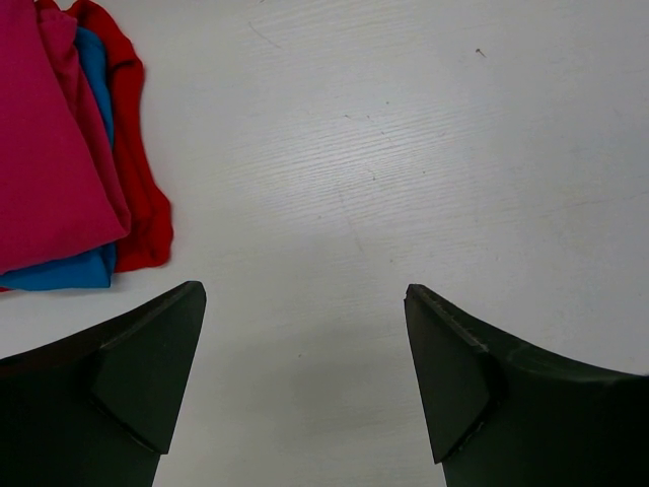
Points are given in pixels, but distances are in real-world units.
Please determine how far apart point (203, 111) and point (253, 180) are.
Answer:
Approximately 7.8 centimetres.
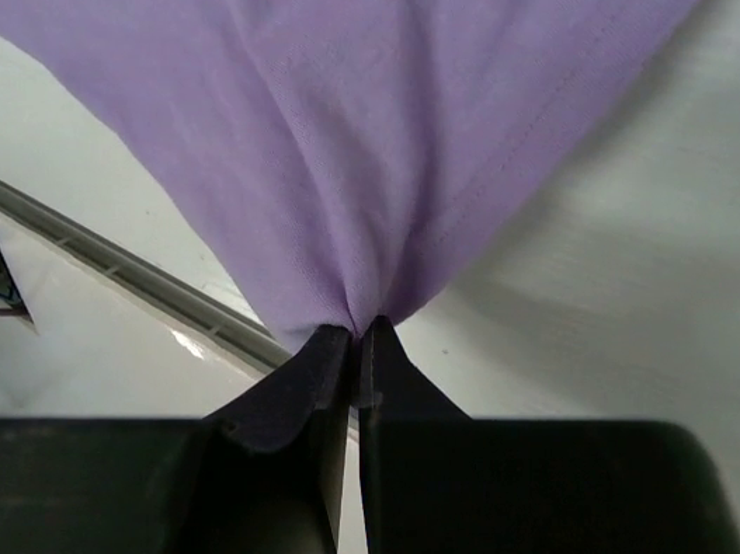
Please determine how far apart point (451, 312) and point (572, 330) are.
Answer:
Approximately 4.2 centimetres.
